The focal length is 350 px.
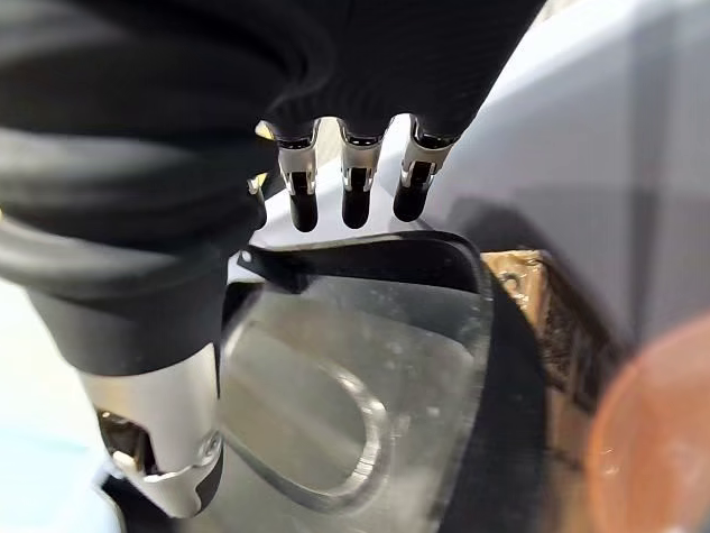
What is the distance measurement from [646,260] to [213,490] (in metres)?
0.22

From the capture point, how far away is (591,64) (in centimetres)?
15.2

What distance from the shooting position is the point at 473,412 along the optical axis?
74mm

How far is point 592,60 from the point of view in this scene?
0.15 meters

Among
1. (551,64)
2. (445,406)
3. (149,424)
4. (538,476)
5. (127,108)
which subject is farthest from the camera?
(551,64)

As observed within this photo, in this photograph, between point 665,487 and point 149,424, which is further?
point 665,487

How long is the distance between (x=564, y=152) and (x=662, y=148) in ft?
0.12

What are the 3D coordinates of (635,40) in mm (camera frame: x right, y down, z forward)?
(107, -86, 144)

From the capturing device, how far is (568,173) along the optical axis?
177 mm

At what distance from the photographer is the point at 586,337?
156mm

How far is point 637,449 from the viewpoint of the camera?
0.571 ft

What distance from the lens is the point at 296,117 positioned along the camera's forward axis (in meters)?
0.09

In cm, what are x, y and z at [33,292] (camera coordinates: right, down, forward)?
(-4.6, 0.4, 4.9)

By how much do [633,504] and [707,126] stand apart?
16.8 cm

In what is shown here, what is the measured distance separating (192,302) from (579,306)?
15.5 cm

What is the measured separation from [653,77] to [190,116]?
0.18m

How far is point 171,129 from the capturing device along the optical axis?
0.05 meters

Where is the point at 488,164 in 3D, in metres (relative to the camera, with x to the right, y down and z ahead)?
(0.067, -0.051, 0.187)

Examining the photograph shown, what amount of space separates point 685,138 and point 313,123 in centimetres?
15.6

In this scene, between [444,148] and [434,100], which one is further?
[444,148]

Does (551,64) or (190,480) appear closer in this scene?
(190,480)

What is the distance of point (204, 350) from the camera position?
0.220 feet

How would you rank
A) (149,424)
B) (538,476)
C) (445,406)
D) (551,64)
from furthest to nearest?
(551,64) > (445,406) > (538,476) > (149,424)
